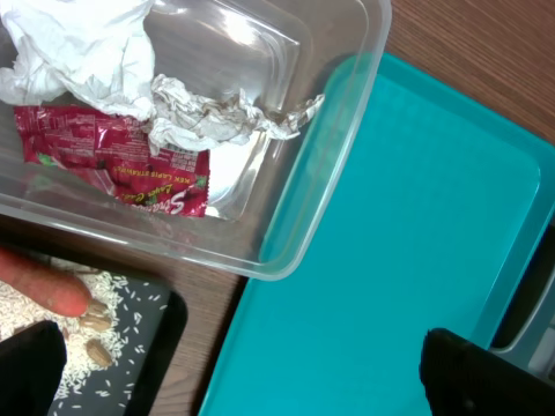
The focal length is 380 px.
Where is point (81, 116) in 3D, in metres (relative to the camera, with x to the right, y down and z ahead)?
(-0.133, -0.062, 0.243)

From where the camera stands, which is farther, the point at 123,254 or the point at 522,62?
the point at 522,62

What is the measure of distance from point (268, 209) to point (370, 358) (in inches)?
8.00

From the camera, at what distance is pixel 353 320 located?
0.387 meters

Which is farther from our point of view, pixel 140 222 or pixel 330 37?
pixel 330 37

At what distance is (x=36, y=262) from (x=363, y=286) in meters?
0.292

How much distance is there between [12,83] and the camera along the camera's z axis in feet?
0.695

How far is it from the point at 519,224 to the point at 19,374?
48.5 cm

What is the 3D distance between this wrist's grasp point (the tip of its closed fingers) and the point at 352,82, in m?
0.188

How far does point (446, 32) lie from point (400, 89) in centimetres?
7.1

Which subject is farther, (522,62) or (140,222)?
(522,62)

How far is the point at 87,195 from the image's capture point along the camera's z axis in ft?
0.868

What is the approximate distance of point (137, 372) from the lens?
12.52 inches

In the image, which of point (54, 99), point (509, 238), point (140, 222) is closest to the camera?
point (54, 99)

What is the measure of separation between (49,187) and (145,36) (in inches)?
5.00

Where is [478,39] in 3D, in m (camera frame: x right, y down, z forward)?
(0.191, -0.161, 0.375)

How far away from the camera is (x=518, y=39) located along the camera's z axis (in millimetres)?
392

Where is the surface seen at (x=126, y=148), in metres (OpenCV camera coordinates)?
(-0.109, -0.043, 0.261)

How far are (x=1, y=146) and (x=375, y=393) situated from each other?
0.424 m

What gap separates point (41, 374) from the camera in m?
0.081

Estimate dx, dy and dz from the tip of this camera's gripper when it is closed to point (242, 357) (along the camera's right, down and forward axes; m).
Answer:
(-0.024, 0.107, 0.257)

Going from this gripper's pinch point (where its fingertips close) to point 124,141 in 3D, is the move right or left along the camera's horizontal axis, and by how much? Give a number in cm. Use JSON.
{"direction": "left", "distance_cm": 10.0}

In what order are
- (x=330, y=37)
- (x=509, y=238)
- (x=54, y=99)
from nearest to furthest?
(x=54, y=99) → (x=330, y=37) → (x=509, y=238)

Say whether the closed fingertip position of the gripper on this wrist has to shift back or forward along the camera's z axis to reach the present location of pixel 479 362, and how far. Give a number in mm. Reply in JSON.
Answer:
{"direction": "back", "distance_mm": 17}

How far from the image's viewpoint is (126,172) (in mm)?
261

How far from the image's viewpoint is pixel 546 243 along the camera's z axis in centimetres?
43.7

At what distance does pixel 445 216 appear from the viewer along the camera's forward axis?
40.1 centimetres
